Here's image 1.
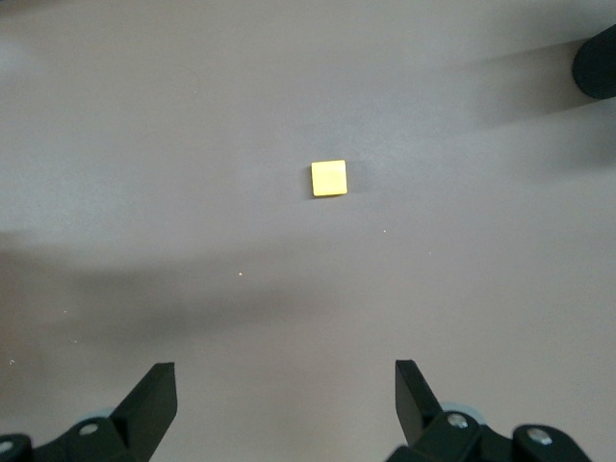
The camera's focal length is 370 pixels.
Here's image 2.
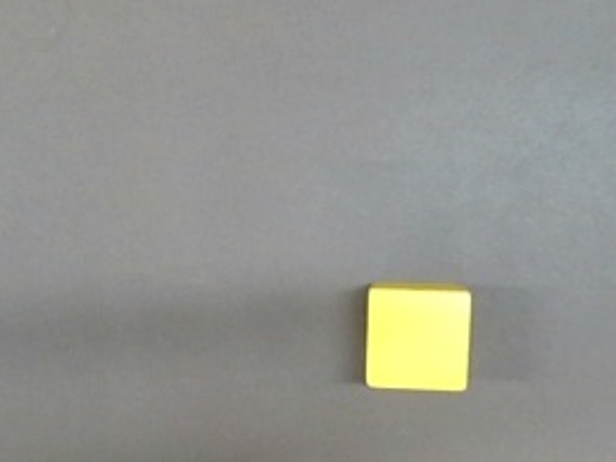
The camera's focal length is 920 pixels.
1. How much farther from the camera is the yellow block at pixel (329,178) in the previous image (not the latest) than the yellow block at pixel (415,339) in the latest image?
4.0 inches
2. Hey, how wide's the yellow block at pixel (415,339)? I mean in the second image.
2.1 inches
